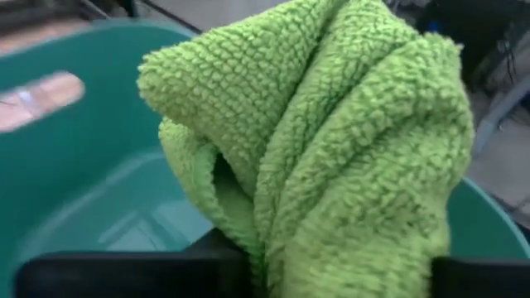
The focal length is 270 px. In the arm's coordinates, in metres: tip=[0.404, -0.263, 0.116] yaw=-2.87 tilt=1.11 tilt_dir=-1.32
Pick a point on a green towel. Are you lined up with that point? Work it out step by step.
Green towel: at (310, 99)
Where the gripper would land if it went straight down: (292, 195)
Error right in the picture ≈ -0.003 m
Error up in the picture ≈ -0.008 m, after correcting for the viewing angle (in raw pixels, the point is above the landing spot)
Picture right, in the arm's axes = (cos(yaw), sin(yaw)) = (cos(-2.87), sin(-2.87)) = (-0.963, -0.268)
Picture up, in the arm's axes = (-sin(yaw), cos(yaw)) = (0.268, -0.963)
Move = error right × picture right + error up × picture up = -0.003 × (-0.963, -0.268) + (-0.008) × (0.268, -0.963) = (0.001, 0.009) m
Goal = tip + move = (0.404, -0.263) + (0.001, 0.009) = (0.405, -0.254) m
Distance to move = √(0.001² + 0.009²) = 0.009 m
Lined up (within 0.02 m)? 0.009 < 0.02, so yes
